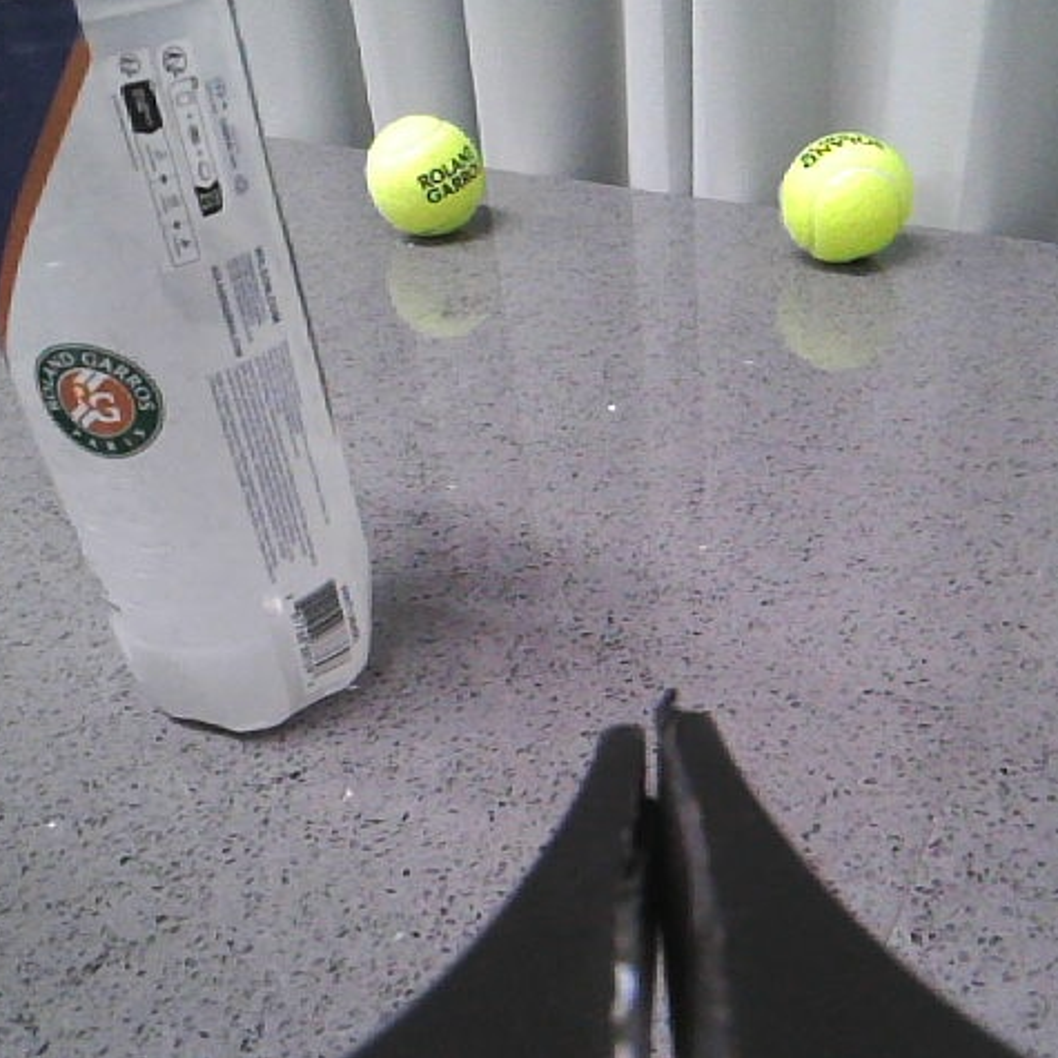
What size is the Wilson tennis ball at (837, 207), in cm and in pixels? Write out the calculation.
Actual size ~ 6.5 cm
Endpoints: (809, 250), (881, 143)
Apparent size = sqrt((881 - 809)**2 + (250 - 143)**2) = 129 px
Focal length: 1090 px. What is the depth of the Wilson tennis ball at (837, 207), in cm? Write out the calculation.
Depth = focal length * actual size / apparent size = 1090 * 6.5 / 129 = 54.9 cm
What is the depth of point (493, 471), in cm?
44.3
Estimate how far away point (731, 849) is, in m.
0.09
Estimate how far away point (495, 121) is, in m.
0.76
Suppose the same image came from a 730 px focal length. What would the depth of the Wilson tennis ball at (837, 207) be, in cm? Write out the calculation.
Depth = focal length * actual size / apparent size = 730 * 6.5 / 129 = 36.8 cm
